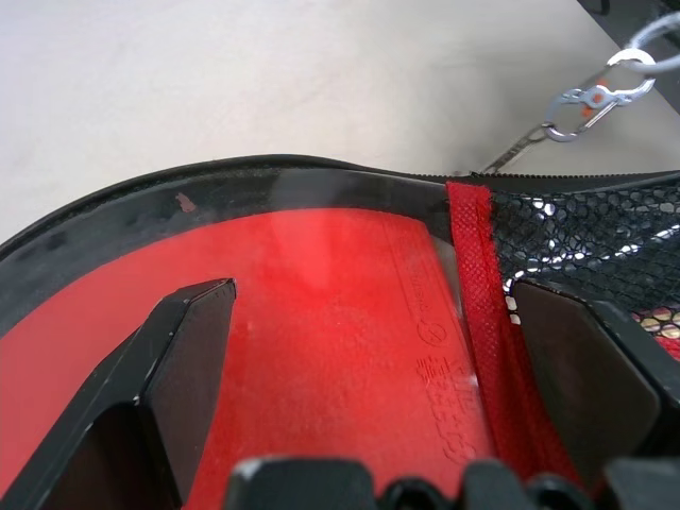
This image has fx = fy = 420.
- point x=328, y=191 depth (from camera): 5 inches
- nearest to cam (point x=453, y=322|point x=210, y=398): point x=210, y=398
- d(point x=249, y=208, point x=171, y=340): 3 inches
